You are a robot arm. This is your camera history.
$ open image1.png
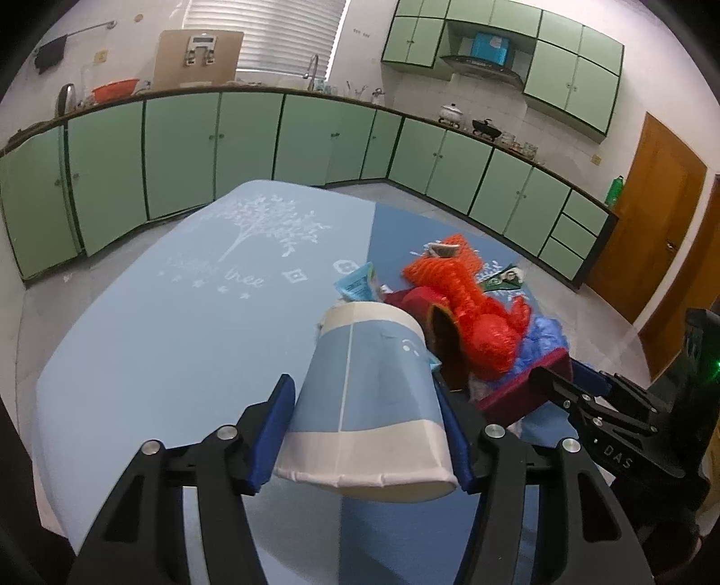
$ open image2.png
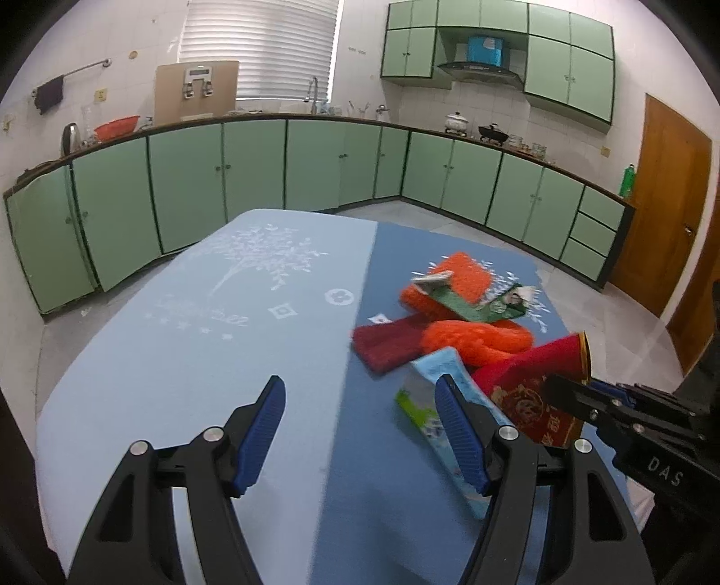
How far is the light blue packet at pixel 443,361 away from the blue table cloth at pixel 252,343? 166 mm.
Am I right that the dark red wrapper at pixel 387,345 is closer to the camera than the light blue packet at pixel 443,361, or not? No.
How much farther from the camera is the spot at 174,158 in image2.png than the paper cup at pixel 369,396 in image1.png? 937 mm.
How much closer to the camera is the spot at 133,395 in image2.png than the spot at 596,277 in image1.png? 1768 mm.
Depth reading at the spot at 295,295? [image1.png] 275 mm.
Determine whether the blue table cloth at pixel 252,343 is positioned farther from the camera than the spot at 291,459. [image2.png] Yes.
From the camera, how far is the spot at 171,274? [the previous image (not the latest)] 252 mm.
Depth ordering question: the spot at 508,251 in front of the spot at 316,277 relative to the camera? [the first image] No.
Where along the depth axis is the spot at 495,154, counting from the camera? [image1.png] 1802 mm.
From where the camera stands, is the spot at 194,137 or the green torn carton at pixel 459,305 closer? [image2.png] The green torn carton at pixel 459,305.
